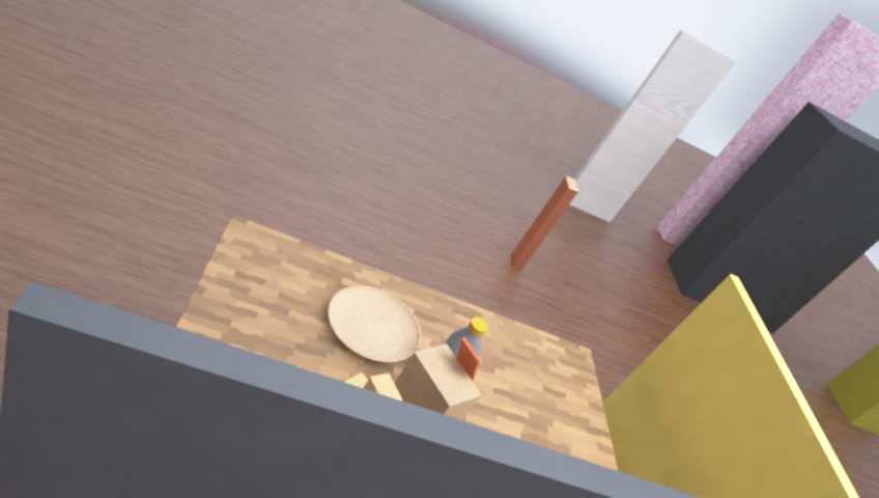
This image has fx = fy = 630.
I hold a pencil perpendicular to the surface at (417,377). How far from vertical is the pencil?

About 90 degrees

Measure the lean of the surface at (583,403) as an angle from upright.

About 90 degrees

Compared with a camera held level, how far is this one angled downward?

About 34 degrees

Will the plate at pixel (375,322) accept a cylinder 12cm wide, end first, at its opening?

Yep

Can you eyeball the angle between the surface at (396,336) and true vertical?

About 90 degrees

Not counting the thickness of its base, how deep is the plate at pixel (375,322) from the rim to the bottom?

About 2cm

